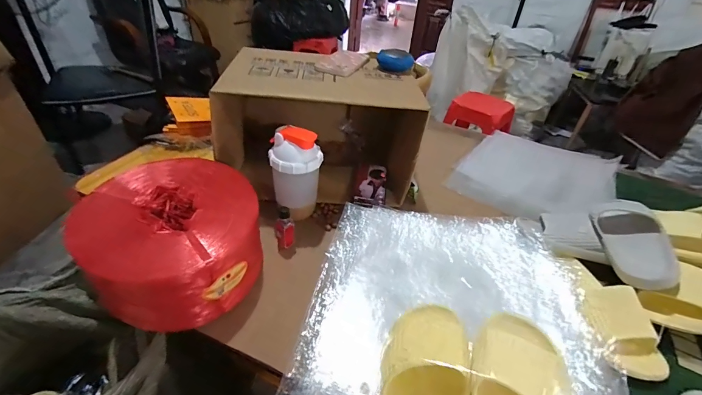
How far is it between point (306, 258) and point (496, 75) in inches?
93.49

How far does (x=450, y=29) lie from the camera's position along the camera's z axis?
8.530ft

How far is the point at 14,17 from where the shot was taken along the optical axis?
1.731 meters

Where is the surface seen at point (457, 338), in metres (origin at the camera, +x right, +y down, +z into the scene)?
(0.132, 0.174, 0.421)

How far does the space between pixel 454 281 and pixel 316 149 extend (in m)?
0.346

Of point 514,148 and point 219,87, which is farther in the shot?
point 514,148

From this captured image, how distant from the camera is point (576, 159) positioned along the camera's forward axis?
1.004 meters

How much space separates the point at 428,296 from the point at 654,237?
44.3cm

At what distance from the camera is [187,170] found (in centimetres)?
60.3

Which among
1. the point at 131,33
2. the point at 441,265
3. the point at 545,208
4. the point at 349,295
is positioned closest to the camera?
the point at 349,295

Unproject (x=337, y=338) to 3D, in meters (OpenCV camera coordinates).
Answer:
(-0.019, 0.201, 0.483)

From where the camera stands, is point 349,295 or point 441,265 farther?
point 441,265

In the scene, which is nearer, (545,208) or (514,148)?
(545,208)

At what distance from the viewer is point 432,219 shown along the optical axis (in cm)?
69.1

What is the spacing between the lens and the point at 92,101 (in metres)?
1.873

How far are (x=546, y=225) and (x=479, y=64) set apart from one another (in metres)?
2.033

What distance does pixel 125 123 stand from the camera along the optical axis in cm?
219.7

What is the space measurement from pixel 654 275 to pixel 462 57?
2.420m

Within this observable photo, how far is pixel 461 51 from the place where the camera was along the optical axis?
2611mm

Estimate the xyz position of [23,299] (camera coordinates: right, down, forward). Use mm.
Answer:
(-595, 186, 617)

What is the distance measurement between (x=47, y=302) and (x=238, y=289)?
40.3 cm

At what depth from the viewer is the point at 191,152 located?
2.988 ft

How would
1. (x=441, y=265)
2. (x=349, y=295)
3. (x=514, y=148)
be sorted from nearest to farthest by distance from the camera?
1. (x=349, y=295)
2. (x=441, y=265)
3. (x=514, y=148)
